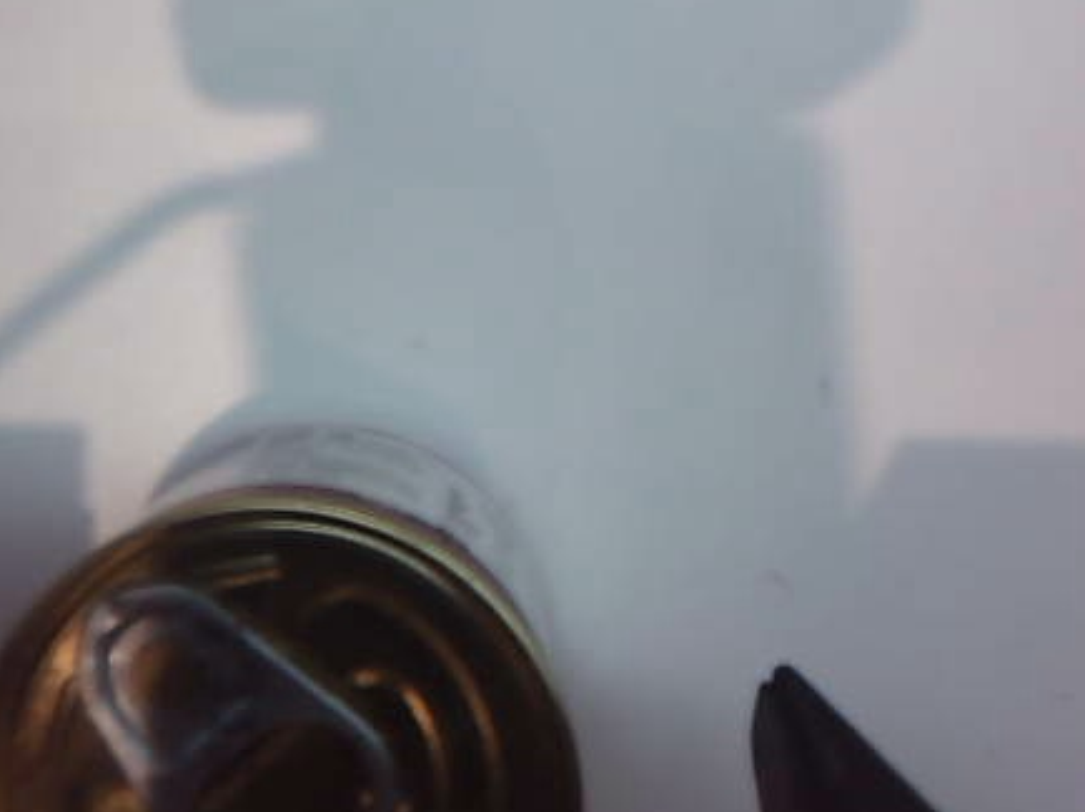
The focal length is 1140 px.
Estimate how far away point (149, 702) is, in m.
0.10
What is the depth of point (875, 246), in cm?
13.5
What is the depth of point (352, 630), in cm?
10.2
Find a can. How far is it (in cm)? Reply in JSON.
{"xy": [291, 675], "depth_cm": 10.1}
